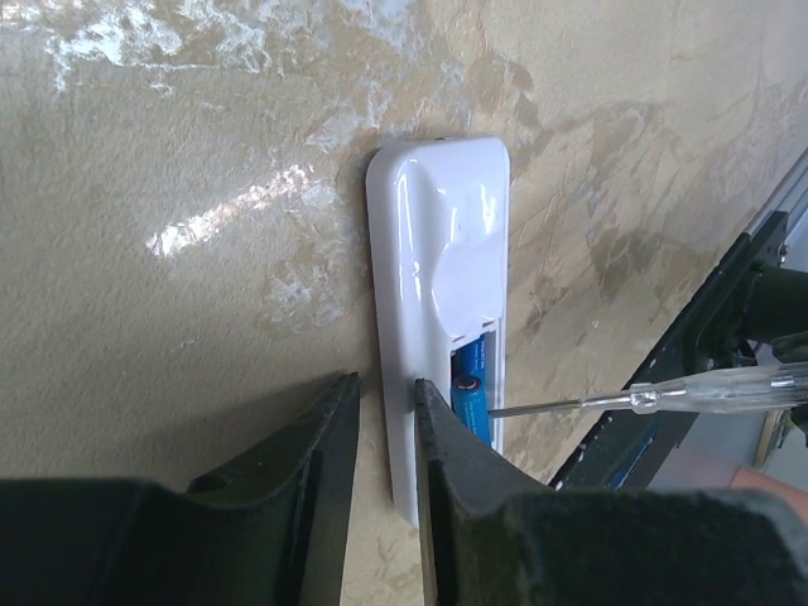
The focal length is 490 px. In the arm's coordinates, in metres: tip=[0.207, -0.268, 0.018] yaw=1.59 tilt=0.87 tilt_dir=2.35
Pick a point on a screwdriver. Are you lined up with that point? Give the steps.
Screwdriver: pixel (750, 388)
Going straight down, the gripper lands at: (384, 388)
Error right in the picture ≈ 0.080 m
Error up in the picture ≈ 0.002 m
Picture right, in the arm's axes = (cos(yaw), sin(yaw)) = (cos(1.59), sin(1.59)) = (-0.019, 1.000)
Picture up, in the arm's axes = (-sin(yaw), cos(yaw)) = (-1.000, -0.019)
Move = error right × picture right + error up × picture up = 0.080 × (-0.019, 1.000) + 0.002 × (-1.000, -0.019) = (-0.004, 0.080) m
Target = tip + move = (0.207, -0.268) + (-0.004, 0.080) = (0.203, -0.188) m
Length of the move = √((-0.004)² + 0.080²) = 0.080 m
Lined up (within 0.02 m)? 0.080 ≥ 0.02, so no
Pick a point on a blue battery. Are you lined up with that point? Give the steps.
Blue battery: pixel (470, 407)
Going straight down, the gripper lands at: (384, 388)
Error right in the picture ≈ 0.024 m
Error up in the picture ≈ -0.008 m
Picture right, in the arm's axes = (cos(yaw), sin(yaw)) = (cos(1.59), sin(1.59)) = (-0.019, 1.000)
Picture up, in the arm's axes = (-sin(yaw), cos(yaw)) = (-1.000, -0.019)
Move = error right × picture right + error up × picture up = 0.024 × (-0.019, 1.000) + (-0.008) × (-1.000, -0.019) = (0.008, 0.024) m
Target = tip + move = (0.207, -0.268) + (0.008, 0.024) = (0.215, -0.244) m
Length of the move = √(0.008² + 0.024²) = 0.025 m
Lined up (within 0.02 m)? 0.025 ≥ 0.02, so no
